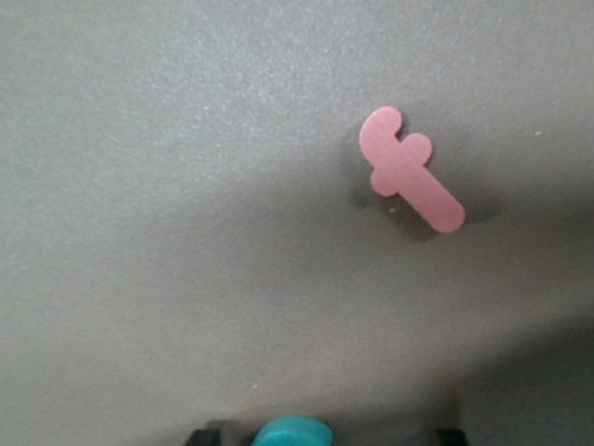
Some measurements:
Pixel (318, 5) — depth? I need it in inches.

approximately 5.5 inches

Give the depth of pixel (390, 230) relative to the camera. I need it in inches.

approximately 5.6 inches

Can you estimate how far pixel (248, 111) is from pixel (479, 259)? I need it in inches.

approximately 2.6 inches

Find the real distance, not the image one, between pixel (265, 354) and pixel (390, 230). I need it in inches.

approximately 1.8 inches

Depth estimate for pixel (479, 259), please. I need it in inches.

approximately 5.5 inches

